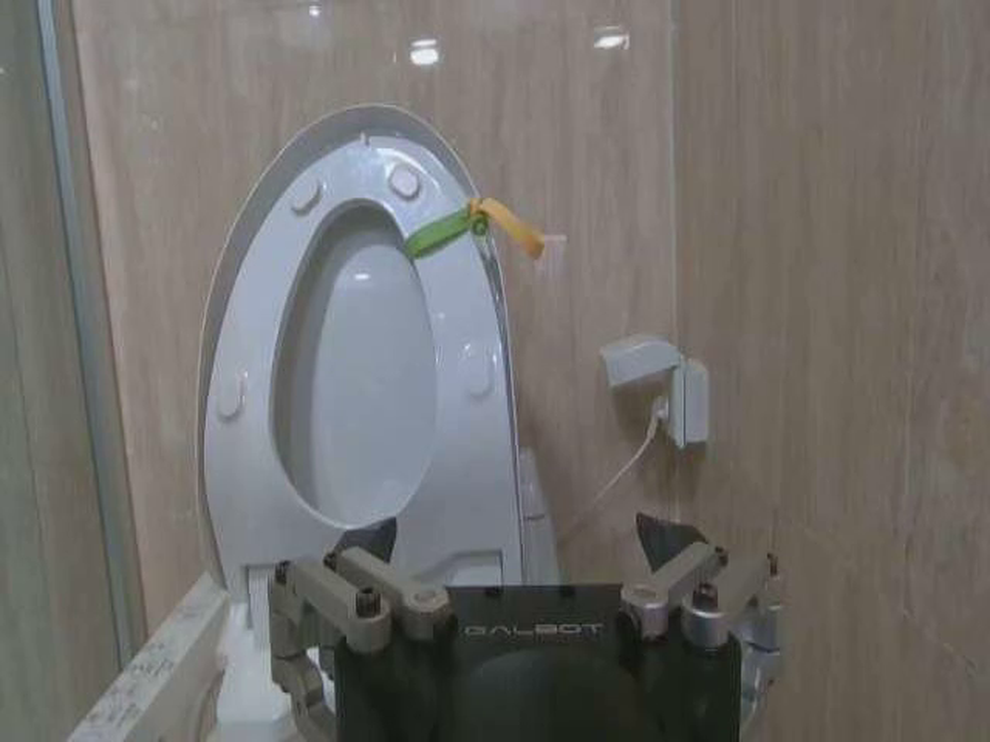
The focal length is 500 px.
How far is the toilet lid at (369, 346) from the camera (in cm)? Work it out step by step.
Real size ≈ 37.0 cm
Opposite edges: (201, 354), (506, 340)
Size in pixels = √((506 - 201)² + (354 - 340)²) = 305 px
Depth = focal length × real size / size in pixels = 500 × 37.0 / 305 = 60.7 cm
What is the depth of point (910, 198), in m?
0.369
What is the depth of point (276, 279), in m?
0.615
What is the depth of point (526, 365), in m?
0.932
